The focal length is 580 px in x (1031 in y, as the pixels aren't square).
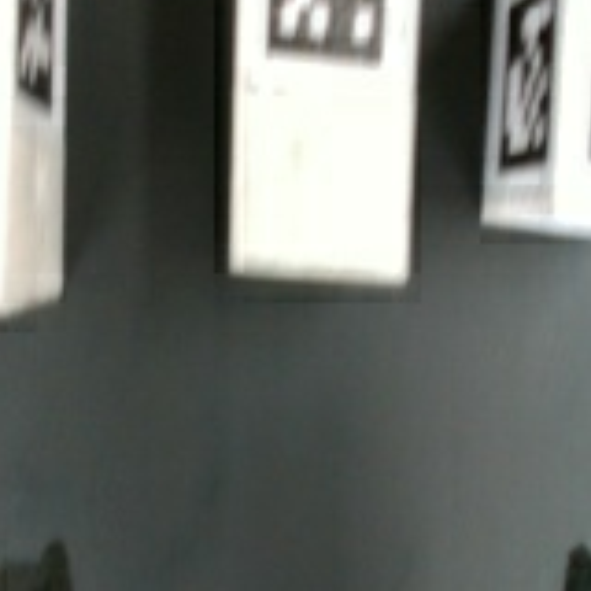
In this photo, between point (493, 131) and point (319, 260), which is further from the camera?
point (493, 131)

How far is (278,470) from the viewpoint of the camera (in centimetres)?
13.0

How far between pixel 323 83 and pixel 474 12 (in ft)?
0.16

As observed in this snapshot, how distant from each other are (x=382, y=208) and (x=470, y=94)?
0.04 metres

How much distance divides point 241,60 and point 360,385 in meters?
0.05

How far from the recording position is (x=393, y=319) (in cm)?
13.1

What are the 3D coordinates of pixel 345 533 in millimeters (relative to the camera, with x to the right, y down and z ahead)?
(11, 30, 132)

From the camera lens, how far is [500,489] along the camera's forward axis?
0.14 metres

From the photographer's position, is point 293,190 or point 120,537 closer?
point 293,190

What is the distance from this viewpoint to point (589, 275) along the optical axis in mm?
136

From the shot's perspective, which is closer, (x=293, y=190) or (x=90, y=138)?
(x=293, y=190)

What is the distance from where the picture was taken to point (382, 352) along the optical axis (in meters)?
0.13

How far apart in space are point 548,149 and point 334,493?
2.34 inches

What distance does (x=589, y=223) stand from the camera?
10.7 centimetres

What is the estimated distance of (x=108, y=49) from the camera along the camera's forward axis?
12.1cm

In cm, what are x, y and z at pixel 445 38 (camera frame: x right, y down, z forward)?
(3.3, -3.2, 13.0)

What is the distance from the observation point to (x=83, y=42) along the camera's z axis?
12.1 cm

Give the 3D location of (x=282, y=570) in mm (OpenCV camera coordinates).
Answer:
(-3, 35, 130)

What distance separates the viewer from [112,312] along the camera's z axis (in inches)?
4.89

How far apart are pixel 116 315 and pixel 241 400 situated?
29 mm
